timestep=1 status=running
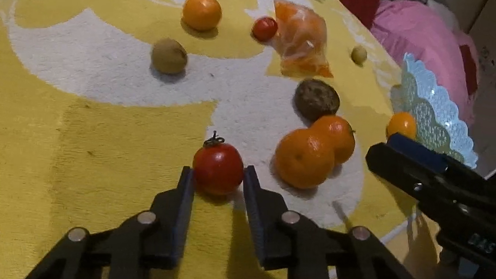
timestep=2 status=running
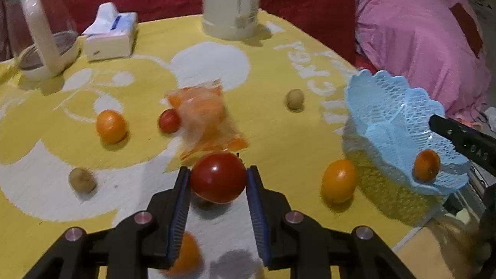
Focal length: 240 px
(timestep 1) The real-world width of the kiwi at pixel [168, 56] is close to 3 centimetres.
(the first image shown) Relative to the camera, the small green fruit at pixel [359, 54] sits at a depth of 29 centimetres.
